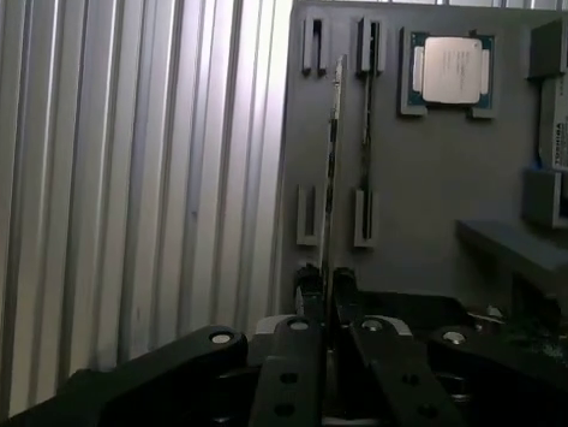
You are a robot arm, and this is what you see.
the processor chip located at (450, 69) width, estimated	2 inches
